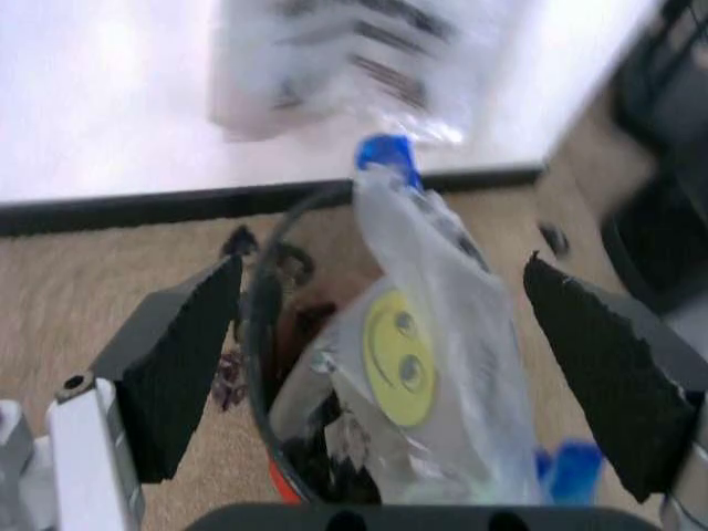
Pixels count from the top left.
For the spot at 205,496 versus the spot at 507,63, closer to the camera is the spot at 205,496.
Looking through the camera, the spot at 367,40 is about 0.419 meters away.
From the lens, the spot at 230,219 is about 0.597 meters away.
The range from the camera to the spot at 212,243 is 0.574 meters.
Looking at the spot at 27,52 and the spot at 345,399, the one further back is the spot at 27,52.
